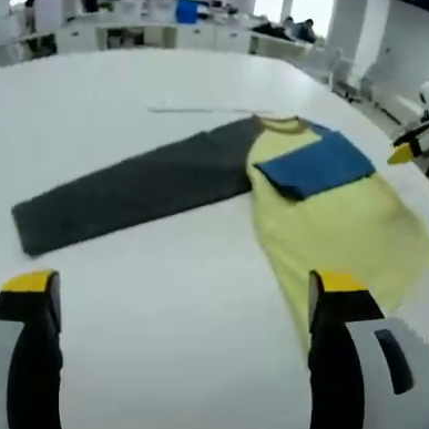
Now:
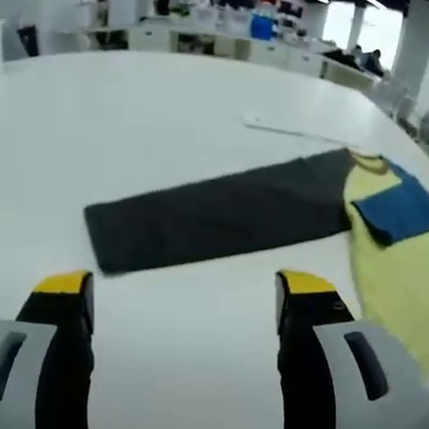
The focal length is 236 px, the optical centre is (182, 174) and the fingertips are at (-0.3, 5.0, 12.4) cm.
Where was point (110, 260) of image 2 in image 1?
[33, 247]
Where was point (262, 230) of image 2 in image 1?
[159, 201]
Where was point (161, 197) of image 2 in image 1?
[70, 188]
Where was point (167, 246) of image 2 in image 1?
[77, 227]
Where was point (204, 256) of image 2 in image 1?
[106, 230]
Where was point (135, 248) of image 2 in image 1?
[52, 234]
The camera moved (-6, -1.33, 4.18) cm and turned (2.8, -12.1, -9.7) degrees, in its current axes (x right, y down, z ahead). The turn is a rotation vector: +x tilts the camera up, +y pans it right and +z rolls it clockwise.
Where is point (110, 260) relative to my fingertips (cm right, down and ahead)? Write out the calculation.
Match in image 1: (33, 247)
Lens distortion: noticeable, but triangulation still works here
Without the rotation = (33, 247) rotated by (-2.8, 12.1, 9.7) degrees = (84, 231)
Disparity in y = 231 − 260 = -29 px
Pixels from centre = 231 − 174 = 57 px
Depth = (focal length × move down − pixels from centre × move ahead) ÷ disparity = (236 × (-1.33) − 57 × 4.18) ÷ (-29) = (-313.88 − 238.26) ÷ (-29) = -552.14 ÷ (-29) = 19.0 cm
Right of the camera ≈ -6.4 cm
Down from the camera ≈ 7.4 cm
From the fingertips = (right, down, depth) − fingertips = (-6.4, 7.4, 19.0) − (-0.3, 5.0, 12.4) = (-6.1, 2.4, 6.6) cm
Between the fingers? no
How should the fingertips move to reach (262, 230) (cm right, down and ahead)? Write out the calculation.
Match in image 1: (159, 201)
Lens distortion: too large to triangulate
Estimated depth ≈ 23.3 cm
Right of the camera ≈ 8.3 cm
Down from the camera ≈ 5.8 cm
From the fingertips = (right, down, depth) − fingertips = (8.3, 5.8, 23.3) − (-0.3, 5.0, 12.4) = (8.6, 0.8, 10.9) cm
Between the fingers? no
